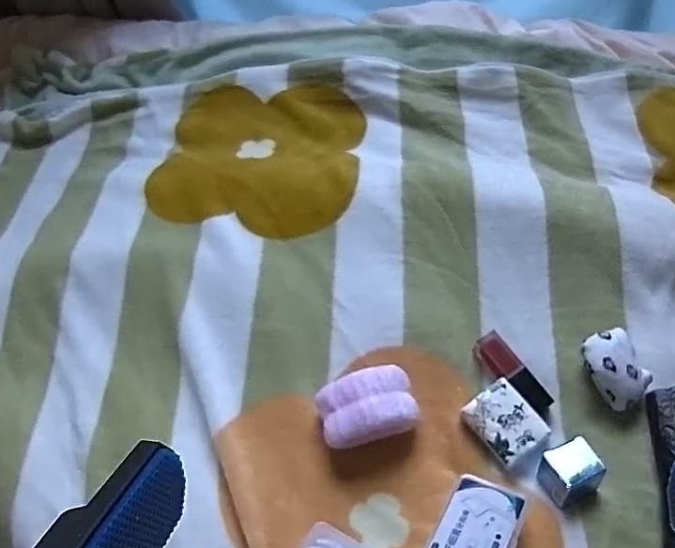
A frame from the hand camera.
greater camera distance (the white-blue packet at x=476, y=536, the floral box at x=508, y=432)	The floral box
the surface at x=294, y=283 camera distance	0.556 metres
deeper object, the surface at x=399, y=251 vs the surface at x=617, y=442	The surface at x=399, y=251
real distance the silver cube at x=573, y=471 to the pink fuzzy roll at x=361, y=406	0.174 metres
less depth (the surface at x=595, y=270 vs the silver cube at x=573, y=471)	The silver cube at x=573, y=471
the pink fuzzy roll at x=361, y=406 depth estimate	0.451 metres
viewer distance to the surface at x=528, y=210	0.553 metres
